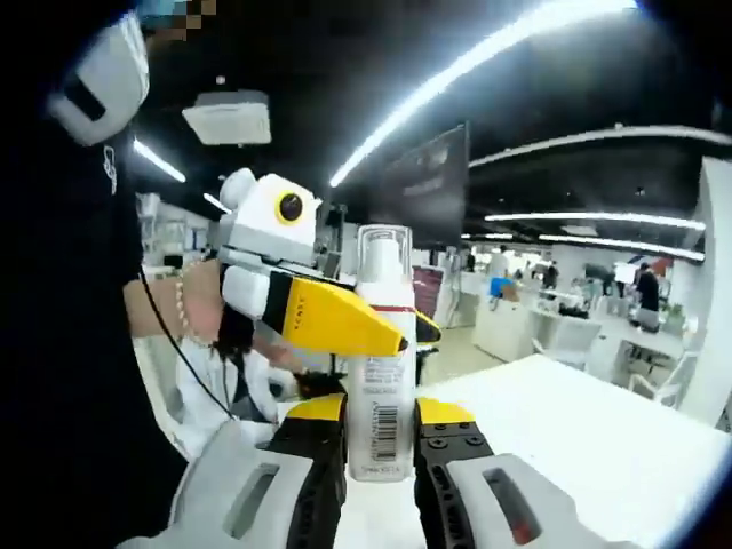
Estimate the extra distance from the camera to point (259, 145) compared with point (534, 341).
116cm

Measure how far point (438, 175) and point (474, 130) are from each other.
259cm

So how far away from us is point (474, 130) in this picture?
238cm

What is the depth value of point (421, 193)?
70cm

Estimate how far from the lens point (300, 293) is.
10cm

